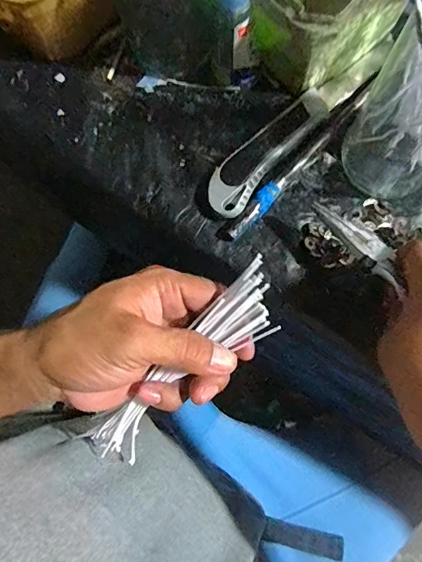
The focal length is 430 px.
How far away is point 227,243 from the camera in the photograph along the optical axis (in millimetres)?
318

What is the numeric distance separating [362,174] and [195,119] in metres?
0.14

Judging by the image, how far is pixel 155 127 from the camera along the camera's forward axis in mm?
344

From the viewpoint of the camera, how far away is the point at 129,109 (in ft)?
1.15

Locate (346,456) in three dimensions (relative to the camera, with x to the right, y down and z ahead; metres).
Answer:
(0.164, 0.212, 0.513)

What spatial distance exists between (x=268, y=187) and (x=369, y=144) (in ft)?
0.27

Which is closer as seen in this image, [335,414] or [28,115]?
[28,115]

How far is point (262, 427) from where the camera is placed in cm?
52.3

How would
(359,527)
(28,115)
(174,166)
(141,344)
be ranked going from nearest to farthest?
(141,344), (174,166), (28,115), (359,527)

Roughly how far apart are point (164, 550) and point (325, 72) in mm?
357

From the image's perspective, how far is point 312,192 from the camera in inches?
12.86

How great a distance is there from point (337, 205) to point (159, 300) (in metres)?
0.15

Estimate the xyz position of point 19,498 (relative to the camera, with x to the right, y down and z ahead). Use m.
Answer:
(-0.107, 0.122, 0.243)

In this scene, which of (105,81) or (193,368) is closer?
(193,368)

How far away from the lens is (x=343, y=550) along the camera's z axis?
461mm

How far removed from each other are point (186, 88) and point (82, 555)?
329 mm

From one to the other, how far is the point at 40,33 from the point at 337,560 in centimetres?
56.6

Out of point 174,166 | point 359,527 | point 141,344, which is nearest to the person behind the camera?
point 141,344

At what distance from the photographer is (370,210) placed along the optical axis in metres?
0.32

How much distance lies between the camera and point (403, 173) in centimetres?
31.0

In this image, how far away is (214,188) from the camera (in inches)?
12.50

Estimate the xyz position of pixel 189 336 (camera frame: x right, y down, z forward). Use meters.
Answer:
(-0.012, 0.032, 0.246)

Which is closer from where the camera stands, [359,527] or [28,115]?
[28,115]
